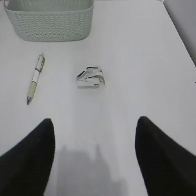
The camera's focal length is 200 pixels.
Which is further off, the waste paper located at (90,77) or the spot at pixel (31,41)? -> the spot at pixel (31,41)
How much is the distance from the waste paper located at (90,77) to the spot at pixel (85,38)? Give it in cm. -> ~14.6 cm
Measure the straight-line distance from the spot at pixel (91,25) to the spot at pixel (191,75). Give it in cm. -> ~26.8 cm
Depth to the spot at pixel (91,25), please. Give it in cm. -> ~50.7 cm
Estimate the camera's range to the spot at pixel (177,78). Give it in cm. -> ~44.4 cm
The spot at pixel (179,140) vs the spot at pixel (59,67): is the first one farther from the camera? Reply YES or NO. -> NO
